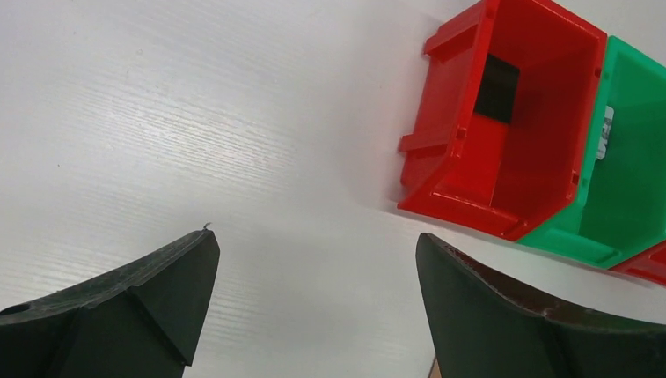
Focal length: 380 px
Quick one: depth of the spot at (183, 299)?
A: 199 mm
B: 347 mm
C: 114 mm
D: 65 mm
C

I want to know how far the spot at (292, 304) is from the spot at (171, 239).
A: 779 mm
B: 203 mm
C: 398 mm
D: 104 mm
D

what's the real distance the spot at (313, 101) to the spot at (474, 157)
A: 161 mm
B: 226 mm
A

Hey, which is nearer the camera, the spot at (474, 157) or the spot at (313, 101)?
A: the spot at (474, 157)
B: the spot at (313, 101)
B

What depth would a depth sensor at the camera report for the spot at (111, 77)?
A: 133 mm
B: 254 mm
B

